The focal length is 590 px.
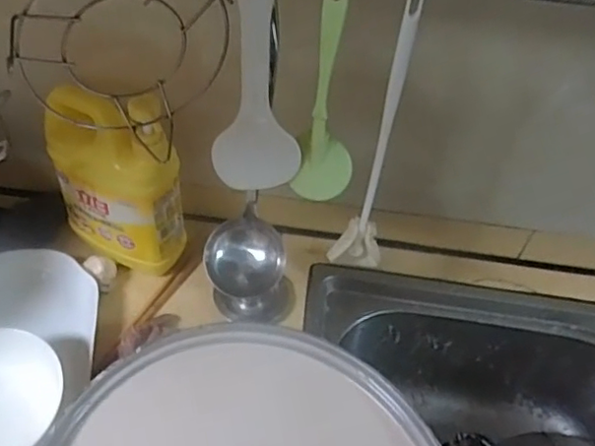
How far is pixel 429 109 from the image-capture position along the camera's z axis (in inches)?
23.76

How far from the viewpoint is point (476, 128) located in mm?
622

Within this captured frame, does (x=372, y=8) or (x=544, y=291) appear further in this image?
(x=544, y=291)

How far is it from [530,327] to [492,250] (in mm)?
97

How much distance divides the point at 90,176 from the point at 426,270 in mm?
408

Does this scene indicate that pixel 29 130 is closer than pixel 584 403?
Yes

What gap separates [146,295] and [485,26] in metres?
0.459

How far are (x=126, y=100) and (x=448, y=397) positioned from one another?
1.878ft

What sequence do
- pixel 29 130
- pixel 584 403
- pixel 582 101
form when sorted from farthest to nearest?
pixel 584 403 → pixel 29 130 → pixel 582 101

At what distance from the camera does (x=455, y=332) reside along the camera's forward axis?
75.4 cm

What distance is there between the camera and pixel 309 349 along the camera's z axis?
1.811 ft

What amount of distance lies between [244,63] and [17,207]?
491 mm

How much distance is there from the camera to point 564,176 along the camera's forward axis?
0.667 meters

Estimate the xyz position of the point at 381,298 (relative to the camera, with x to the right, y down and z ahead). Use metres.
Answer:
(0.099, 0.090, 0.727)

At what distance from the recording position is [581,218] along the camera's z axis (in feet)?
2.311

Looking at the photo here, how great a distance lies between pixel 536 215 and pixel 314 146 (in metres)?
0.361

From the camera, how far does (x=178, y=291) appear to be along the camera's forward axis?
0.681 metres

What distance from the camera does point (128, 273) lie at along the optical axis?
0.696 m

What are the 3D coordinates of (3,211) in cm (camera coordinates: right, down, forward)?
(-37.9, -1.5, 72.0)

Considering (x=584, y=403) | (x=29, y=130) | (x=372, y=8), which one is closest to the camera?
(x=372, y=8)

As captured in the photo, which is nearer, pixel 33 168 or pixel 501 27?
pixel 501 27

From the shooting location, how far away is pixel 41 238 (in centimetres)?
73.8

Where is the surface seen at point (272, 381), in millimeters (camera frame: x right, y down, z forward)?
(-25, 146, 554)
